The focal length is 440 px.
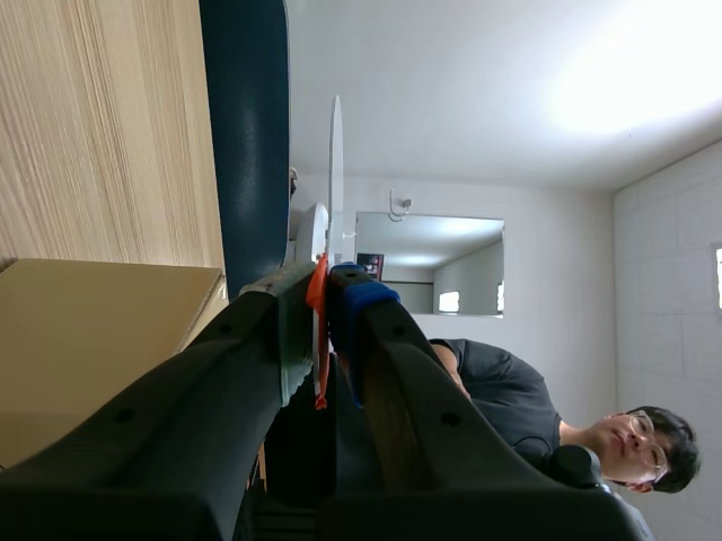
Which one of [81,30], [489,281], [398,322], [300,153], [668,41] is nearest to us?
[398,322]

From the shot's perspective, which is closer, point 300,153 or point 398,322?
point 398,322

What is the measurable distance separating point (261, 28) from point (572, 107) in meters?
1.67

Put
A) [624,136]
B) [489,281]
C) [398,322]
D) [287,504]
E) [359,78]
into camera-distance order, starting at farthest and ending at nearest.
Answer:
[489,281] → [624,136] → [359,78] → [287,504] → [398,322]

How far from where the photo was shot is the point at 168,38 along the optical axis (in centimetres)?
37.3

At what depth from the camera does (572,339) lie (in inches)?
100.24

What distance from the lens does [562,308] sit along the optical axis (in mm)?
2571

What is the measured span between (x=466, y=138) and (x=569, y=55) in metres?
0.67

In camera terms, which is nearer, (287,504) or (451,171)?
(287,504)

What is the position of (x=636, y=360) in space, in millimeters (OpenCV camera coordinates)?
(1458, 501, 2369)

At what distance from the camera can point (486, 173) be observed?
98.45 inches

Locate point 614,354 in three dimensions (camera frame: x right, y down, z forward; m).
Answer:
(1.426, 0.502, 2.534)

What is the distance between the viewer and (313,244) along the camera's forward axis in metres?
2.31

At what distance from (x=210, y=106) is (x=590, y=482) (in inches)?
38.25

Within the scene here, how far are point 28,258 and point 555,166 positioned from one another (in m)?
2.50

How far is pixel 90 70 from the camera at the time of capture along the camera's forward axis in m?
0.27

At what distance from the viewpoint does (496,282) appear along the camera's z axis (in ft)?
8.70

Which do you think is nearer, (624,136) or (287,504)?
(287,504)

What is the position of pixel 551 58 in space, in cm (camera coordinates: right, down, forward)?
(63.6, -72.9, 151.7)

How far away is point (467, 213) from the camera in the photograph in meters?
2.65

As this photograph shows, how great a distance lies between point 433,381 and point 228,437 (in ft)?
0.12

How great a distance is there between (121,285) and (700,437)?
2.50 m

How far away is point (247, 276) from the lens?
2.010ft
